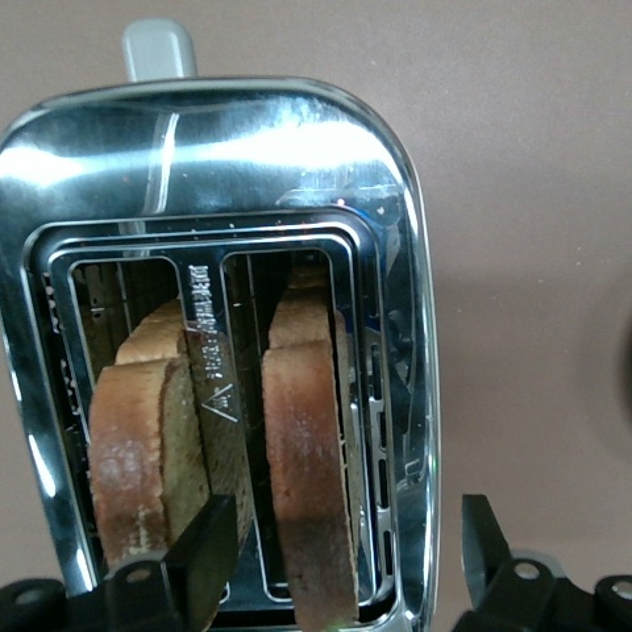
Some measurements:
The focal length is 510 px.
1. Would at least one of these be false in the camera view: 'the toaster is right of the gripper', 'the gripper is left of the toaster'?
yes
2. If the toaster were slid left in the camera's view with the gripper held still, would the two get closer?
no
